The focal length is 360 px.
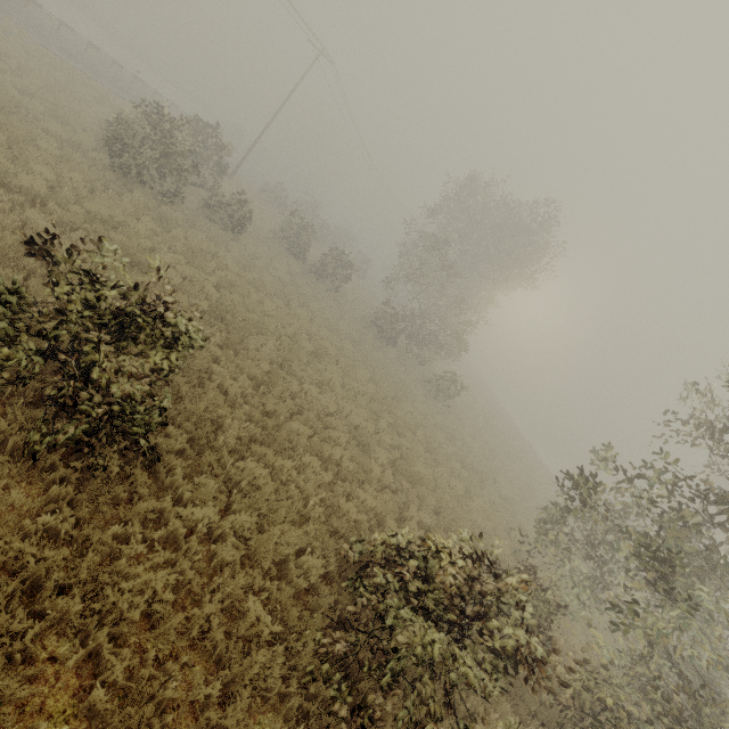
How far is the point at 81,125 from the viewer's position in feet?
49.3

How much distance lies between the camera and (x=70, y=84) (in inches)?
667

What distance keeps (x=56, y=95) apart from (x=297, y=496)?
1929 cm

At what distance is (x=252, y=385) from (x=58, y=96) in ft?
52.7

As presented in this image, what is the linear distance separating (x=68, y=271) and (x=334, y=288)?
2280 cm

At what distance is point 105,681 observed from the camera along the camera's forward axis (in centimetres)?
391

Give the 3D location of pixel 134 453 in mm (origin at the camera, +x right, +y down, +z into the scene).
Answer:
(-3603, 1404, 5723)

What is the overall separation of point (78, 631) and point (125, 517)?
4.61 feet

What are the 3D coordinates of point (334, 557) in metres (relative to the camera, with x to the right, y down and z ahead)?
(-0.59, 3.75, 7.08)

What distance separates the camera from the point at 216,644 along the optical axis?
188 inches

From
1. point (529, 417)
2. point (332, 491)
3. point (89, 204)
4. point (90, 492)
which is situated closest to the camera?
point (90, 492)

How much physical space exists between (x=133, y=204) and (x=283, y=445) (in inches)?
428

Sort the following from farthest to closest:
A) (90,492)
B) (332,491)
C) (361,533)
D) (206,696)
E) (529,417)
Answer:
1. (529,417)
2. (332,491)
3. (361,533)
4. (90,492)
5. (206,696)

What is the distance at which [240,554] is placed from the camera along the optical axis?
5.80m

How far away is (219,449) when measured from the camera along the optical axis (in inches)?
291

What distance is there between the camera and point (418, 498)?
11.8m

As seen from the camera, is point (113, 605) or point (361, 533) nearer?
point (113, 605)

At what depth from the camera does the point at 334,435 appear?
421 inches

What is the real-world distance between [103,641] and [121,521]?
1.64 m

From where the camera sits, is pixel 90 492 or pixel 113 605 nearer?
pixel 113 605

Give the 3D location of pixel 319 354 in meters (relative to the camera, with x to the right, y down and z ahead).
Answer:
(-1.82, -0.39, 14.78)

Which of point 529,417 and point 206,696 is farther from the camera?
point 529,417
